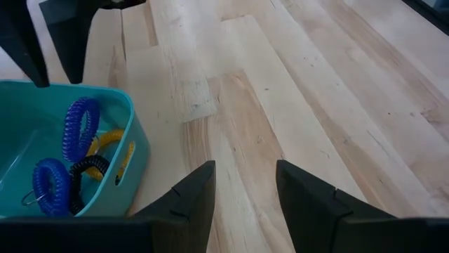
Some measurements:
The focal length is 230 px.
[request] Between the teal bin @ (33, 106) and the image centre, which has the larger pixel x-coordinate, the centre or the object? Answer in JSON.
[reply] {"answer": "the centre"}
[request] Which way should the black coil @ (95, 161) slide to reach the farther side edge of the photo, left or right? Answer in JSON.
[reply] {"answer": "right"}
